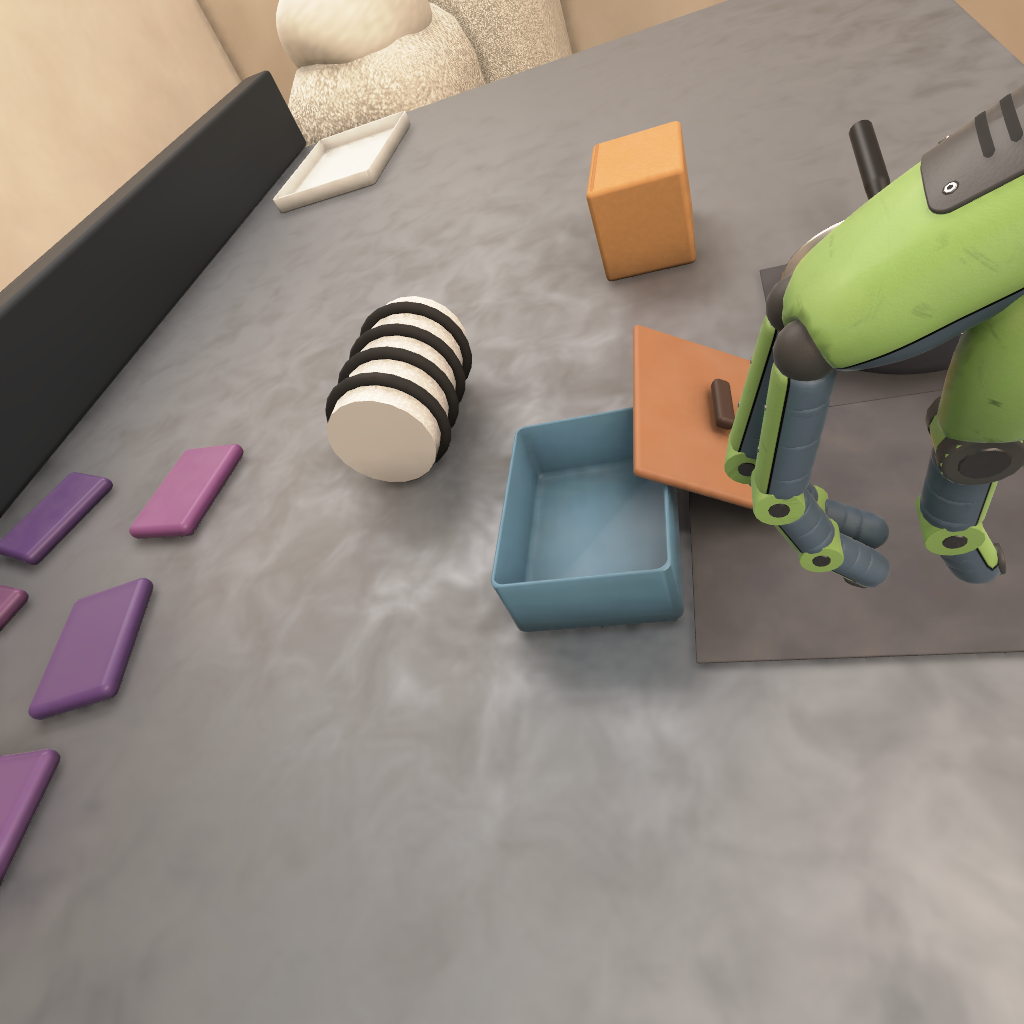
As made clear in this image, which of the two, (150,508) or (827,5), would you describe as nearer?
(150,508)

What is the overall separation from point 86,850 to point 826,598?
0.546 metres

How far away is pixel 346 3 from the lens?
5.038 ft

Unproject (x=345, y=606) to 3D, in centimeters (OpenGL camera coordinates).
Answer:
(-14.0, -7.9, -56.3)

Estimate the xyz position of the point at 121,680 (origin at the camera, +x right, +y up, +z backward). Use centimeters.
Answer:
(-34.2, -14.8, -58.6)

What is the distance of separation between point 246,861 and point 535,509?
0.324 meters

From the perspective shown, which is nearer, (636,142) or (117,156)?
(636,142)

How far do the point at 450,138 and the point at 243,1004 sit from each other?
53.93 inches

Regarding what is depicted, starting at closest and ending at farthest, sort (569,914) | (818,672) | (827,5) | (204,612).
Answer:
(569,914) → (818,672) → (204,612) → (827,5)

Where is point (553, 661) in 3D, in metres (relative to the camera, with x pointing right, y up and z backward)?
(0.029, -0.103, -0.463)

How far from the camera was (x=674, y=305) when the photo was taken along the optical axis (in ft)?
2.276

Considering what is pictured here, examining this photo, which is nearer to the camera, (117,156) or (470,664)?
(470,664)

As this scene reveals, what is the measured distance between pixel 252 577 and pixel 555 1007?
43.7cm

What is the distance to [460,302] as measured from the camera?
85.0 centimetres

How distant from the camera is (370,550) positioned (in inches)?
23.56

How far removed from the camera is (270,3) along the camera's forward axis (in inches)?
89.30

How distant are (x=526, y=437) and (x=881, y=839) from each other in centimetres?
35.7

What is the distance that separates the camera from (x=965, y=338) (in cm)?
16.3

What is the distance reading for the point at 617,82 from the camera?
1.204 m

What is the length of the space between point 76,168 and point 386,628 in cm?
192.2

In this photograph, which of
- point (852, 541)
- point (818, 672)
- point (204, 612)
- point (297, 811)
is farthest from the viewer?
point (204, 612)

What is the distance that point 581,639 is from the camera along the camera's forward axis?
46.7 cm

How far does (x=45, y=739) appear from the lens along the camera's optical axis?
1.887 ft
